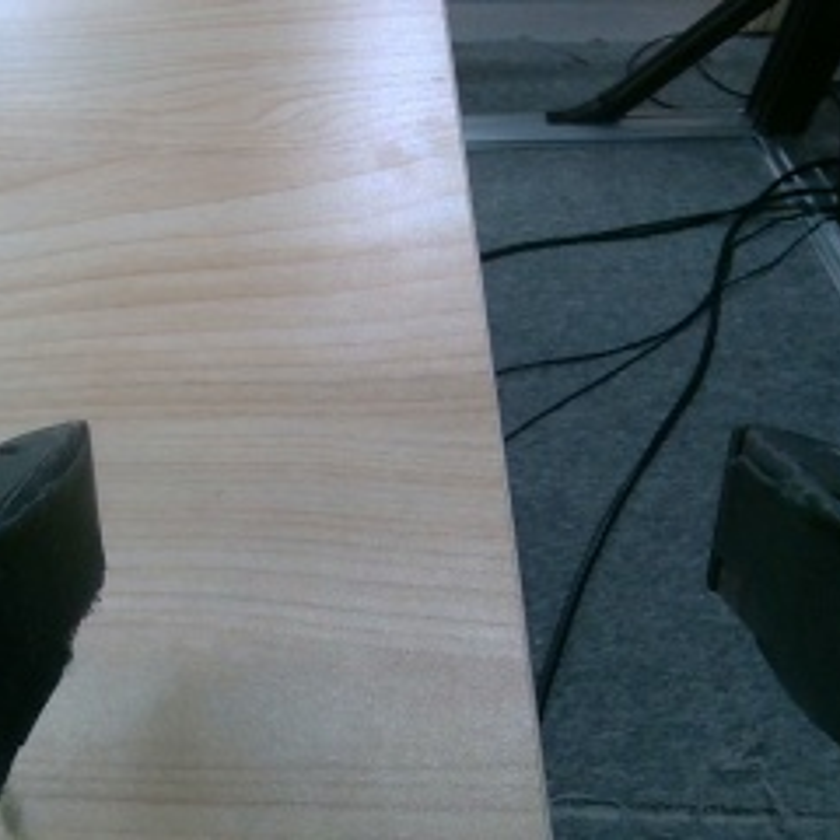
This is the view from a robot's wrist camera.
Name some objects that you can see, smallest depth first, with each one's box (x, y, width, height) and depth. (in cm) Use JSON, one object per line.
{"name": "black cable", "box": [536, 164, 280, 554], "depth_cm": 108.7}
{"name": "black cable", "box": [480, 189, 353, 73], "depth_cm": 120.3}

